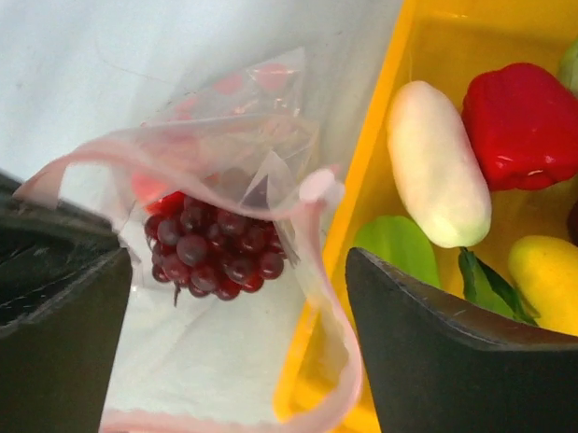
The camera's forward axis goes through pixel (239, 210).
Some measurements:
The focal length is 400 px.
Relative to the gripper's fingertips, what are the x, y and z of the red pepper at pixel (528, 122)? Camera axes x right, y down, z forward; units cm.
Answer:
[19.6, -7.7, 11.9]
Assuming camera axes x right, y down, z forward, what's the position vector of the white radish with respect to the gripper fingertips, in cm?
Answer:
[14.3, -3.7, 13.3]
